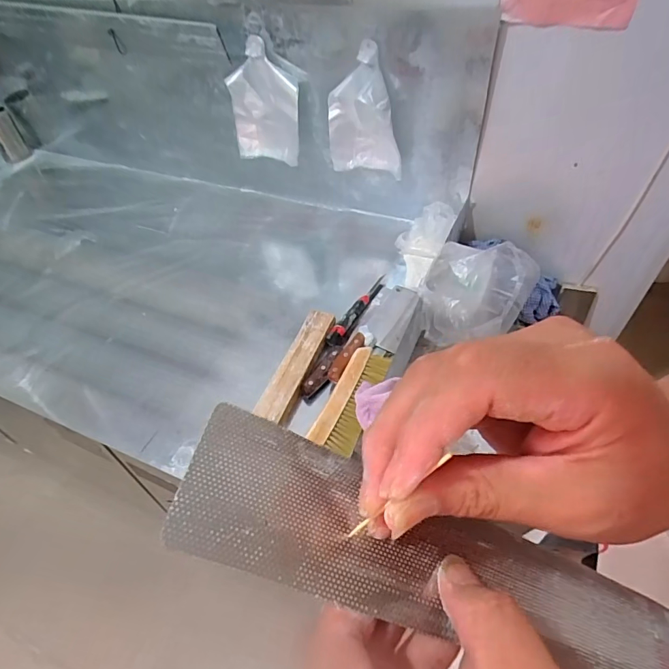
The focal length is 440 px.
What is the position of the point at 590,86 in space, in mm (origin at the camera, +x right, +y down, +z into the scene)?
(508, -491, 870)

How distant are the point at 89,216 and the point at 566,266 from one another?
132.9 cm

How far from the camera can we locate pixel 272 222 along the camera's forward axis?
1.217 meters

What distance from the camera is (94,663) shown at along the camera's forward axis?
122.8 centimetres

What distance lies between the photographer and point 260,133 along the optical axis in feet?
3.604

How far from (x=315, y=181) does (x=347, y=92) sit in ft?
1.043

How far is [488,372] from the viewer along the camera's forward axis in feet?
0.443

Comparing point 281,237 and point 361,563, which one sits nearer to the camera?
point 361,563

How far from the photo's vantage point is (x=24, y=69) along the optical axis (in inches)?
60.16

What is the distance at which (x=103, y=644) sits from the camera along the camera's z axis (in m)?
1.248

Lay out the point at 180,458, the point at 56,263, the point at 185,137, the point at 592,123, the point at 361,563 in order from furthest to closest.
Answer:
the point at 185,137
the point at 56,263
the point at 592,123
the point at 180,458
the point at 361,563

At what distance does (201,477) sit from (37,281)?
1.148 m

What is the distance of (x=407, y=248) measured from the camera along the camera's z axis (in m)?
1.072

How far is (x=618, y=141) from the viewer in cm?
95.9

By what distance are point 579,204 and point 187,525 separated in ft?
3.879

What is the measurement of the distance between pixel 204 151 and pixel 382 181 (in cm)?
56.6

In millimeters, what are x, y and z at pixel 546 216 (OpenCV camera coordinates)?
(525, -291, 1087)

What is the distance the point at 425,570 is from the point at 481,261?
705 millimetres

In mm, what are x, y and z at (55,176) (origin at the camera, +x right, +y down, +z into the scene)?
(-952, -540, 1497)

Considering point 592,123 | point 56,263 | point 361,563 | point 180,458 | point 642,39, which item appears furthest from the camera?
point 56,263

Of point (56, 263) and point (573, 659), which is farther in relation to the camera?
point (56, 263)

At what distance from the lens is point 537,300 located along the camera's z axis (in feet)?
3.499

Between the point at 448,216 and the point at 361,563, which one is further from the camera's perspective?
the point at 448,216
